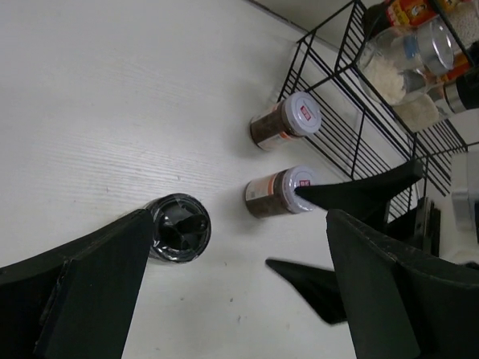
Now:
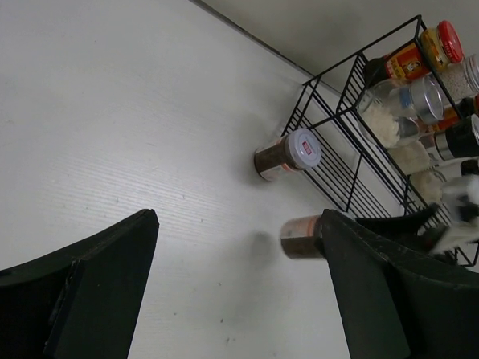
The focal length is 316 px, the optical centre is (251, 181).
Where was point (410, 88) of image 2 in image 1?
[416, 36]
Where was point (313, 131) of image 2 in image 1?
[311, 93]
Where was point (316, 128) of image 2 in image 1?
[314, 90]
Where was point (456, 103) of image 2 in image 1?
[467, 47]
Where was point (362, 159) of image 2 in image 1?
[365, 118]
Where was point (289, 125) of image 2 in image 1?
[285, 89]
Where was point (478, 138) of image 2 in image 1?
out of view
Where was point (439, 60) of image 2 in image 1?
[447, 0]
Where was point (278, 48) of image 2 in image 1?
[267, 4]
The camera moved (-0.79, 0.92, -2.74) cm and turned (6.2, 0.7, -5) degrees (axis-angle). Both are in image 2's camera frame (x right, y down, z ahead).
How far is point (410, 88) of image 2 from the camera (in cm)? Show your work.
Match in image 1: (416, 36)
Lens distortion: small
With the camera's turn undone = (416, 36) rotated by (-6.2, -0.7, 5) degrees = (415, 90)
Disparity in x = 415 - 410 = 5 px, too small to triangulate
Estimated depth: about 42.3 cm
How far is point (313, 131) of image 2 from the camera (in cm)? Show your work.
Match in image 1: (311, 93)
Lens distortion: small
With the camera's turn undone = (311, 93) rotated by (-6.2, -0.7, 5) degrees = (311, 134)
Disparity in y = 134 - 131 = 3 px, too small to triangulate
Estimated depth: about 64.5 cm
